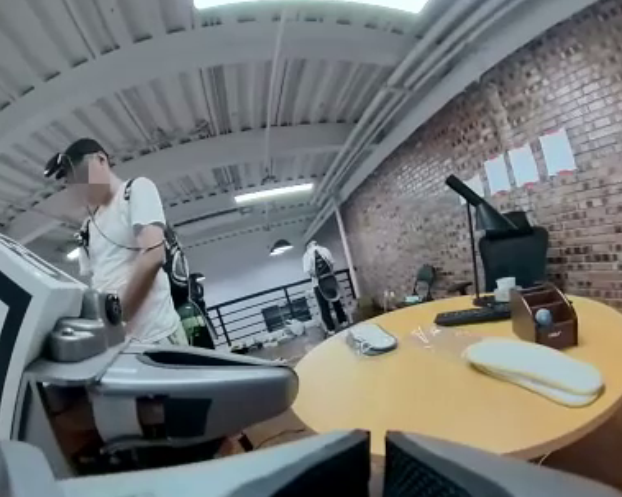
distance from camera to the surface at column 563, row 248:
1.19m
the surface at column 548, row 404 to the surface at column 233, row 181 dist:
4.85m
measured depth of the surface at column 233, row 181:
4.52m
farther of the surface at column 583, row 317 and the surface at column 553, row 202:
the surface at column 553, row 202
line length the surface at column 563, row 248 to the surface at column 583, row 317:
1.33m
